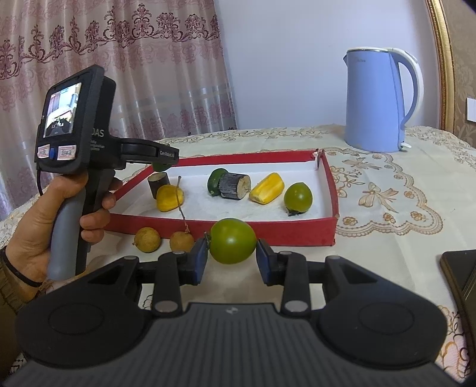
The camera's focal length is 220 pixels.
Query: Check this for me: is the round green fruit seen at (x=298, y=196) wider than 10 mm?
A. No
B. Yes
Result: B.
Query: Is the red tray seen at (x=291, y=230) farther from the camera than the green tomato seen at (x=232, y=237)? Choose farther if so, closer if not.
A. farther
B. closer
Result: A.
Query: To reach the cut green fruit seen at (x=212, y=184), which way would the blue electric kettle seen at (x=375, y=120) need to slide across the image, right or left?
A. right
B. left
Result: B.
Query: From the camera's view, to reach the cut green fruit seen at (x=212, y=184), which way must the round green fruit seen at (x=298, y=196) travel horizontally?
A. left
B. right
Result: A.
